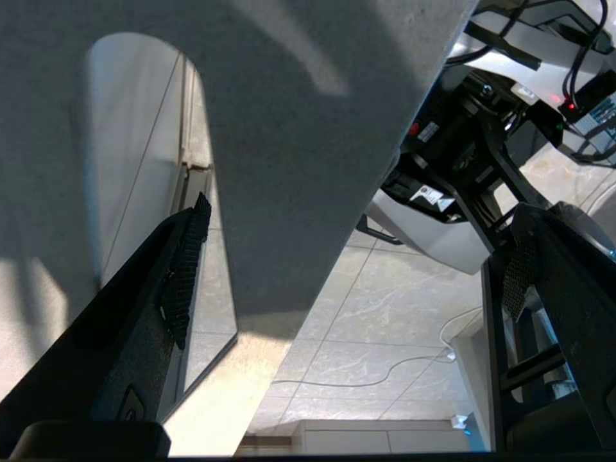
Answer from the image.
> What is the direct line distance between the spot at x=326, y=375 and the spot at x=413, y=415? In meters, please.
0.89 m
> If you measured from the camera, would the spot at x=539, y=92 or the spot at x=294, y=425 be closer?
The spot at x=539, y=92
> Please identify which of the spot at x=413, y=415 and the spot at x=533, y=138 is nearest the camera.
The spot at x=533, y=138
> how far is it the spot at x=330, y=308 to the spot at x=294, y=425
In meters, please.
1.36 m
